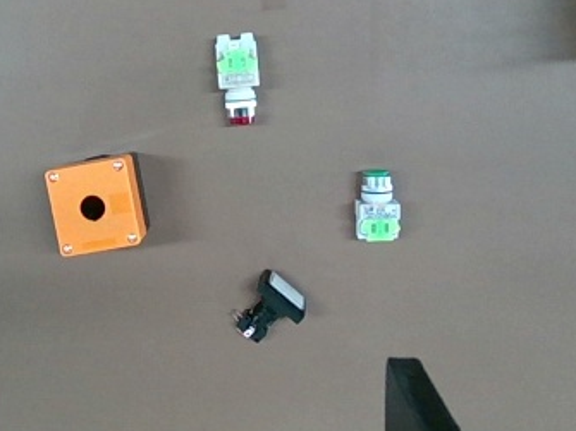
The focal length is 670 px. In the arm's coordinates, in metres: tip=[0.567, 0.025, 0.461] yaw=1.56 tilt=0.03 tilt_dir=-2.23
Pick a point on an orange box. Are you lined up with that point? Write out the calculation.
Orange box: pixel (98, 206)
Where the gripper would land: (238, 155)
Offset right in the picture ≈ -0.121 m
Offset up in the picture ≈ -0.036 m
Picture right, in the arm's axes = (cos(yaw), sin(yaw)) = (cos(1.56), sin(1.56)) = (0.011, 1.000)
Picture up, in the arm's axes = (-sin(yaw), cos(yaw)) = (-1.000, 0.011)
Move = offset right * picture right + offset up * picture up = -0.121 * (0.011, 1.000) + (-0.036) * (-1.000, 0.011) = (0.035, -0.121) m
Goal = tip + move = (0.567, 0.025) + (0.035, -0.121) = (0.602, -0.096) m
Length of the move = sqrt(0.035^2 + (-0.121)^2) = 0.126 m
Lined up (within 0.02 m)? 0.126 >= 0.02, so no
